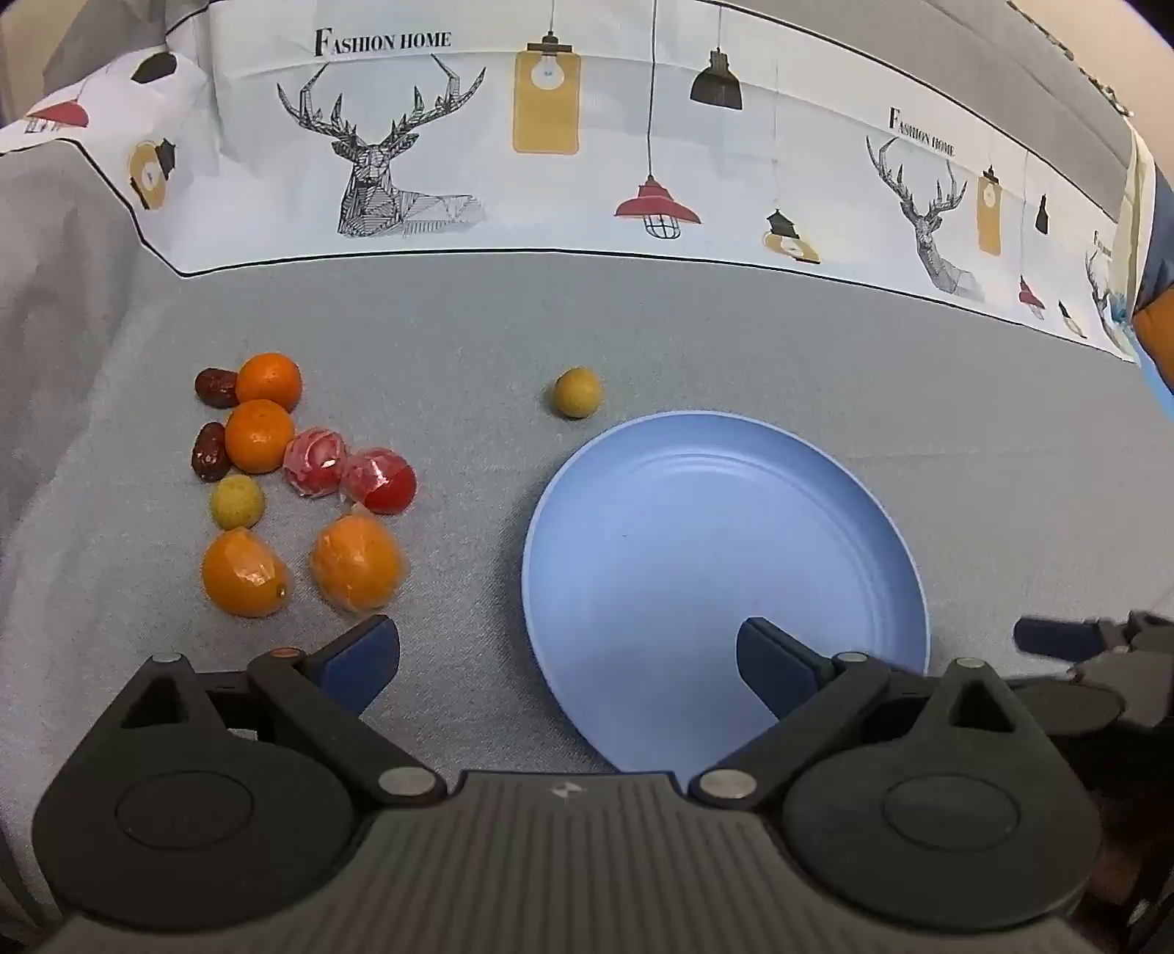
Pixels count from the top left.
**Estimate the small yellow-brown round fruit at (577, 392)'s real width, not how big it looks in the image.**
3 centimeters.

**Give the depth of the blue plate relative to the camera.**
27 centimeters.

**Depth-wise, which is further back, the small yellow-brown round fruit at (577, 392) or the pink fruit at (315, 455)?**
The small yellow-brown round fruit.

